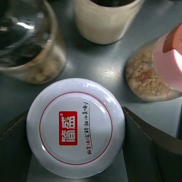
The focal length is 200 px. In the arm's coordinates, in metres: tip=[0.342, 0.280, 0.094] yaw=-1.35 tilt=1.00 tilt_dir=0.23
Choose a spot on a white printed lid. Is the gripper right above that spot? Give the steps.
White printed lid: pixel (76, 127)
Where the gripper would land: (77, 112)
Gap right in the image ≈ 0.001 m
Gap up in the image ≈ -0.009 m
Image right, in the arm's axes = (cos(yaw), sin(yaw)) = (cos(-1.35), sin(-1.35)) = (0.219, -0.976)
Image up, in the arm's axes = (-sin(yaw), cos(yaw)) = (0.976, 0.219)
Move = gap right × image right + gap up × image up = 0.001 × (0.219, -0.976) + (-0.009) × (0.976, 0.219) = (-0.009, -0.003) m
Target = tip + move = (0.342, 0.280) + (-0.009, -0.003) = (0.333, 0.277) m
Length of the move = √((-0.009)² + (-0.003)²) = 0.009 m
Lined up (within 0.02 m)? 0.009 < 0.02, so yes
